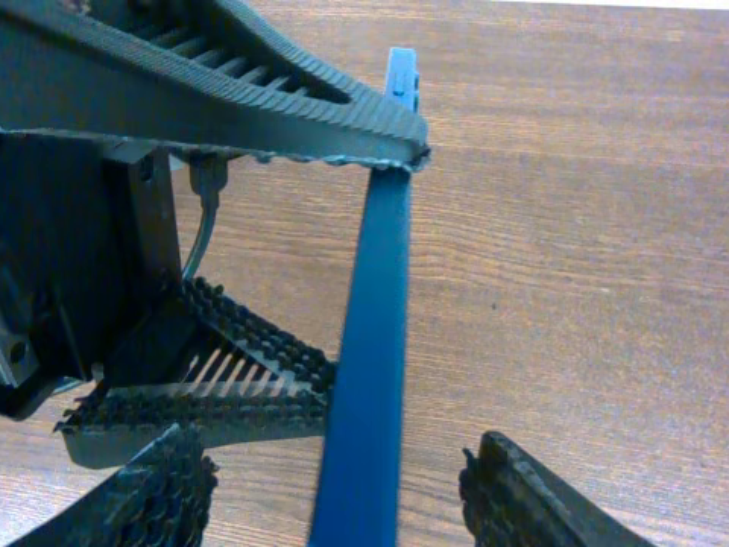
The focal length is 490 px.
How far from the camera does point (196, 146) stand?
0.081 meters

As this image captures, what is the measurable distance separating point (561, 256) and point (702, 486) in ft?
0.535

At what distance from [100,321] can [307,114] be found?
9.8 cm

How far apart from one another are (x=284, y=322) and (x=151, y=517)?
281mm

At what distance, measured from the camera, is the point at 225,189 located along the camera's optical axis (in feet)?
1.263

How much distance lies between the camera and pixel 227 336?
0.500 ft

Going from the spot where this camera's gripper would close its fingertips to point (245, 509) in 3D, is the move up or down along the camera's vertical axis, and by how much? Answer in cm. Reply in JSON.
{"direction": "down", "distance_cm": 11.7}

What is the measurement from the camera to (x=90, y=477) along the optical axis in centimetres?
32.3

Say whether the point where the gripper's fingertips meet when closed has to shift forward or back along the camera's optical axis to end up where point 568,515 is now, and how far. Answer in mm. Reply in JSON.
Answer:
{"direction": "back", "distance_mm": 33}

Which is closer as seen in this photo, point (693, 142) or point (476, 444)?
point (476, 444)

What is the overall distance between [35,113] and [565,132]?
15.06 inches

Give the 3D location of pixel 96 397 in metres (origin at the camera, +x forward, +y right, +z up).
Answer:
(0.131, -0.073, -0.034)

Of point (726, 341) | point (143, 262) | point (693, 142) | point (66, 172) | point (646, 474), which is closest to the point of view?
point (66, 172)

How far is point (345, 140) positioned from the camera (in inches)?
3.30

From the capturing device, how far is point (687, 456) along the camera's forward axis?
12.23 inches

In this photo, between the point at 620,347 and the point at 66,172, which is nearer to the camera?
the point at 66,172

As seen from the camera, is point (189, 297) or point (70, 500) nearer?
point (189, 297)

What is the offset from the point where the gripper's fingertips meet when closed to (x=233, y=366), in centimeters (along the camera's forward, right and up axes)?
(5.4, -3.5, 0.6)

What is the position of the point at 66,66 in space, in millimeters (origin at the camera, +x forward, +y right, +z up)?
(69, -43, 30)

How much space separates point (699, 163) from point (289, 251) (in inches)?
12.17

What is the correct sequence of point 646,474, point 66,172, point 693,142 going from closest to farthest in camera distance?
1. point 66,172
2. point 646,474
3. point 693,142

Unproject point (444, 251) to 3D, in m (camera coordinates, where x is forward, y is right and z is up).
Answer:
(0.360, 0.057, 0.016)

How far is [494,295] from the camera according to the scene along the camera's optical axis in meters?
0.348

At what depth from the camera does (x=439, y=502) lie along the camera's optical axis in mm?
309

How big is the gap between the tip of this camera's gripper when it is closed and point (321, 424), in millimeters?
37

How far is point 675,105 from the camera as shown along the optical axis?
386 millimetres

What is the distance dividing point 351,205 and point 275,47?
0.282 metres
